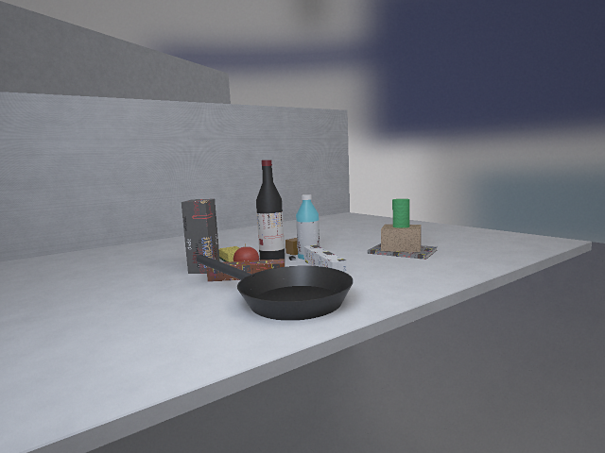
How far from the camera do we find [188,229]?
1.022 metres

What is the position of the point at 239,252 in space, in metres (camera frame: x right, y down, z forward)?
(-0.170, 0.070, 1.023)

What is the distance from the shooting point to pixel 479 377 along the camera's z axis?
1.733 meters

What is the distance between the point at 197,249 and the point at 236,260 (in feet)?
0.370

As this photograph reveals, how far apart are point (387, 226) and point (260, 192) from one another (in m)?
0.414

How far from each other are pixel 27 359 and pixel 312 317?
1.532 feet

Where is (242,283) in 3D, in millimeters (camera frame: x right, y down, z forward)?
(-127, 121, 804)

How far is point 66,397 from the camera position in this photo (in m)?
0.491

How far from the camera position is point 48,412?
46.1cm

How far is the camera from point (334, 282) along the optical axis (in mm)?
847

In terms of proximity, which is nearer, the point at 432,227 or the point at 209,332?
the point at 209,332

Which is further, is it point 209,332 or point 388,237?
point 388,237

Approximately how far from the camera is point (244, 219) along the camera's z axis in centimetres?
180.1

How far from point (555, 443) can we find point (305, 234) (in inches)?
45.64

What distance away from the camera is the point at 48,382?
0.529 metres

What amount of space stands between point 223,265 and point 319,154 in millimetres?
1242

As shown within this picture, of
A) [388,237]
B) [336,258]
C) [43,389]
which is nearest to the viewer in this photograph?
[43,389]

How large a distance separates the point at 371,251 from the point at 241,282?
1.660 ft

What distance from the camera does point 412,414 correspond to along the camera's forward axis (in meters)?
1.504

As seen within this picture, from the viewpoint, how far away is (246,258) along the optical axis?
101.4cm

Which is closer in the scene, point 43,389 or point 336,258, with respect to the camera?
point 43,389

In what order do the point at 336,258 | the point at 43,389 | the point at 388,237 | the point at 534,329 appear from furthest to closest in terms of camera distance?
the point at 534,329
the point at 388,237
the point at 336,258
the point at 43,389

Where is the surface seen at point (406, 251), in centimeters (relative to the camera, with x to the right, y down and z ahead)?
(31.0, 7.5, 113.4)
